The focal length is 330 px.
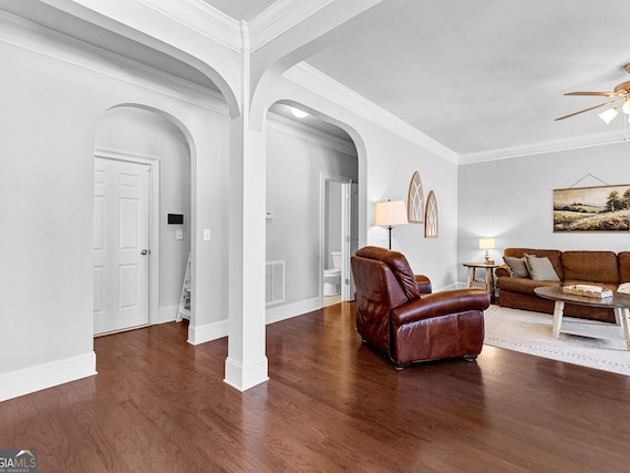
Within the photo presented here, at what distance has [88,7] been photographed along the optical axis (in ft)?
5.56

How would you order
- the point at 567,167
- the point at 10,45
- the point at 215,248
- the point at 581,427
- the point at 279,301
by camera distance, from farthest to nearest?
the point at 567,167 → the point at 279,301 → the point at 215,248 → the point at 10,45 → the point at 581,427

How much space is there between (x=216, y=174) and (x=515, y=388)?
323cm

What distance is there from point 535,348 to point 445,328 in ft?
3.75

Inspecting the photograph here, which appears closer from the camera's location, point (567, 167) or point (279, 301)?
point (279, 301)

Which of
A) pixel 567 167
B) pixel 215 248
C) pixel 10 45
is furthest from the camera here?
pixel 567 167

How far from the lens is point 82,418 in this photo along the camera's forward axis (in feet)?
6.55

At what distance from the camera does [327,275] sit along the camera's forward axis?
18.8 ft

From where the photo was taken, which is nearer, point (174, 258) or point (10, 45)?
point (10, 45)

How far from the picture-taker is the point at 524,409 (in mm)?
2055

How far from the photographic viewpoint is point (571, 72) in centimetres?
306

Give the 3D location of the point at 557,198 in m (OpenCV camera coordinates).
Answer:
(4.00, -0.62, 5.35)

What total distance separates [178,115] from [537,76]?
138 inches

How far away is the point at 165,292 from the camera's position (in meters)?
3.99

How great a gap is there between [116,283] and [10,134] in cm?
182

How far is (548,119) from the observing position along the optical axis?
434cm

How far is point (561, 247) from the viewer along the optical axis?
5313 mm

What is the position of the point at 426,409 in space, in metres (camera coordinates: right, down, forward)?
(0.70, 1.08, 2.06)

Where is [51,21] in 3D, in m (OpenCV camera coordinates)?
(-1.79, -1.46, 2.28)

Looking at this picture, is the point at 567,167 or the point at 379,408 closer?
the point at 379,408

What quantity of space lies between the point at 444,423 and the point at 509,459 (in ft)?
1.19

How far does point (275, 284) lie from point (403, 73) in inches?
107

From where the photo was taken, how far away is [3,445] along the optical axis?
5.75ft
